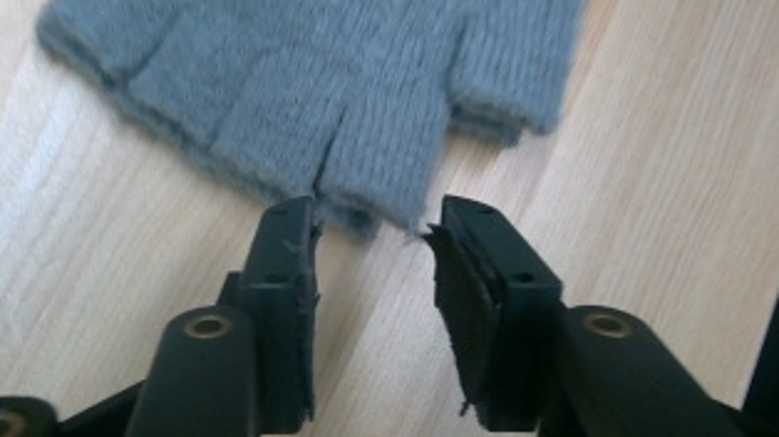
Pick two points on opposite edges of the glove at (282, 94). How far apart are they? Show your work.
Real span ≈ 11.3 cm
Edge pixels: (107, 94), (561, 94)
Apparent span = 561 − 107 = 454 px
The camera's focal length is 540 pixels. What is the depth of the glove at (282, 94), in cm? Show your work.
Depth = focal length × real span / apparent span = 540 × 11.3 / 454 = 13.4 cm
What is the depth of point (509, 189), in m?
0.146
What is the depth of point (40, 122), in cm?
12.7
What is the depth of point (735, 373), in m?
0.154
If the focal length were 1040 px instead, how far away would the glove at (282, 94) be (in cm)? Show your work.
Depth = focal length × real span / apparent span = 1040 × 11.3 / 454 = 25.9 cm
